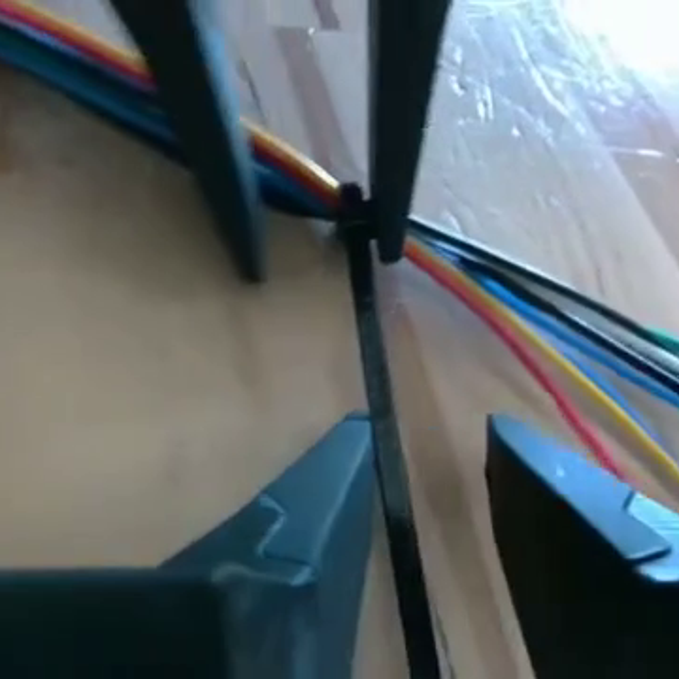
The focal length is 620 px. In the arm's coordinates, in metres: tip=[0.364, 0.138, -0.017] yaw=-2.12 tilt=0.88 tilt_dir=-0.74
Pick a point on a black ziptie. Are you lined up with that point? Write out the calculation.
Black ziptie: pixel (374, 359)
Where the gripper would land if it went straight down: (428, 453)
Error right in the image ~ -0.011 m
Error up in the image ~ 0.018 m
Image right, in the arm's axes = (cos(yaw), sin(yaw)) = (cos(-2.12), sin(-2.12)) = (-0.522, -0.853)
Image up, in the arm's axes = (-sin(yaw), cos(yaw)) = (0.853, -0.522)
Move = error right * image right + error up * image up = -0.011 * (-0.522, -0.853) + 0.018 * (0.853, -0.522) = (0.021, 0.000) m
New position = tip + move = (0.364, 0.138) + (0.021, 0.000) = (0.385, 0.138) m
Length of the move = sqrt(0.021**2 + 0.000**2) = 0.021 m
Lined up (within 0.02 m)? 0.021 >= 0.02, so no
